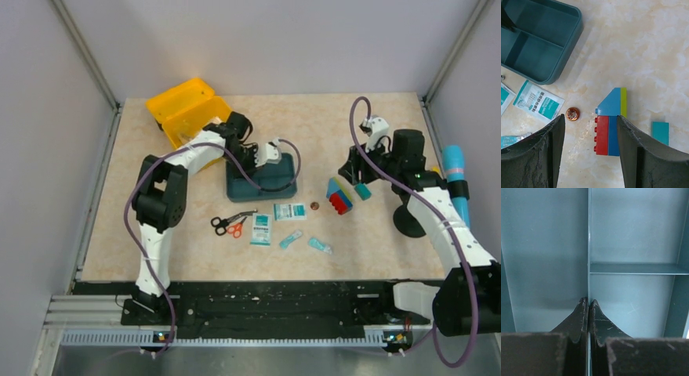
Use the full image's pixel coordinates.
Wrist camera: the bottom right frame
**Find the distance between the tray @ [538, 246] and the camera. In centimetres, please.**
approximately 14.6 cm

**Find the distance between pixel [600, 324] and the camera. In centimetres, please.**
approximately 8.9 cm

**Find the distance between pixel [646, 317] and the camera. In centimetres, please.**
approximately 16.7 cm

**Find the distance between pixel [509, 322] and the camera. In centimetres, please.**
approximately 16.6 cm

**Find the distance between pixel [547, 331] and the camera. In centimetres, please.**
approximately 17.7 cm

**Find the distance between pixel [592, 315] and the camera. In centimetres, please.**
approximately 10.7 cm

